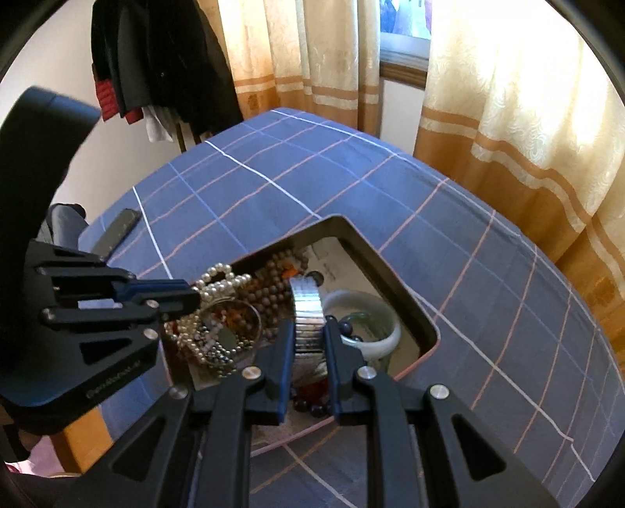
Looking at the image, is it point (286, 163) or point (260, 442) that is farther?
point (286, 163)

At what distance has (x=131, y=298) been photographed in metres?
0.114

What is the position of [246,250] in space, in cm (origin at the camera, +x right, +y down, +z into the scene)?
(-6.6, -1.8, 26.4)

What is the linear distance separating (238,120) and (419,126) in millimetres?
817

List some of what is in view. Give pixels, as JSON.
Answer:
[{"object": "silver metal stretch band", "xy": [307, 309]}]

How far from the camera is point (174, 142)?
44.58 inches

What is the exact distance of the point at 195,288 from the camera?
0.163 m

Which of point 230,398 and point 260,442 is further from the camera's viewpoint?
point 260,442

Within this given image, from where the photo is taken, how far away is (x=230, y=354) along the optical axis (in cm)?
19.6

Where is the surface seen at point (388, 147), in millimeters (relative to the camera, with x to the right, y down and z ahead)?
(140, -200, 350)

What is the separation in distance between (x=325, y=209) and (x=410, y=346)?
185 millimetres

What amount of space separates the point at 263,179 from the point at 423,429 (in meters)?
0.344

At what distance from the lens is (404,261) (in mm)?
240

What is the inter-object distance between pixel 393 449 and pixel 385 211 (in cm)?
27.1

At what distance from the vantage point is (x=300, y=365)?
11.4 centimetres

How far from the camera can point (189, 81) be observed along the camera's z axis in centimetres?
63.1

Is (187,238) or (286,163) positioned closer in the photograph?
(187,238)

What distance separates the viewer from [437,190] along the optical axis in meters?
0.287
